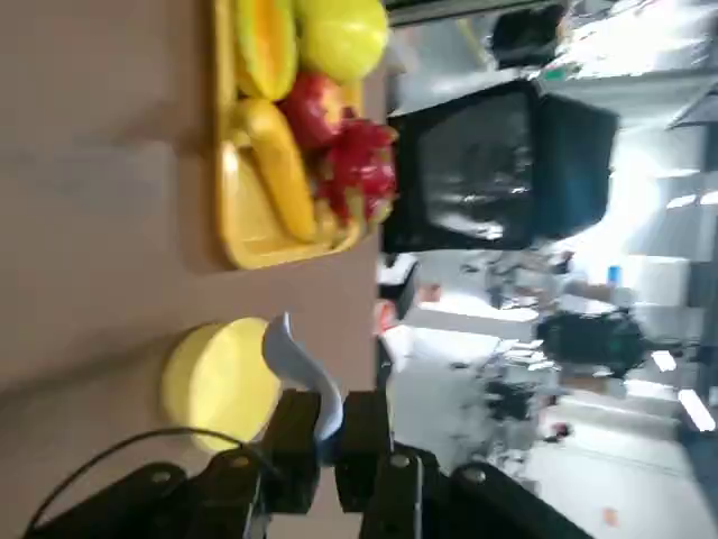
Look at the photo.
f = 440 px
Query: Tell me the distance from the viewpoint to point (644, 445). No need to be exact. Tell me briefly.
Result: The depth of point (644, 445) is 19 feet.
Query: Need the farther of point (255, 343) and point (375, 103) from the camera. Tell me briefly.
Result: Of point (255, 343) and point (375, 103), the camera is farther from point (375, 103).
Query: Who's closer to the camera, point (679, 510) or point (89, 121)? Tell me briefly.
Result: Out of point (679, 510) and point (89, 121), closest to the camera is point (89, 121).
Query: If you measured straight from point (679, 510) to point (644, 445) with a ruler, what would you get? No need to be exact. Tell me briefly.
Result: The 3D distance between point (679, 510) and point (644, 445) comes to 3 feet.
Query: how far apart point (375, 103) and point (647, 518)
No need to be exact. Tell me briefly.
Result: Between point (375, 103) and point (647, 518), the distance is 21 feet.
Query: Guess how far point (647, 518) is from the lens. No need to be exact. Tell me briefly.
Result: Point (647, 518) has a depth from the camera of 17 feet.
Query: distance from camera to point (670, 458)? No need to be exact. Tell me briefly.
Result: Along the camera's viewing axis, point (670, 458) is 18 feet out.
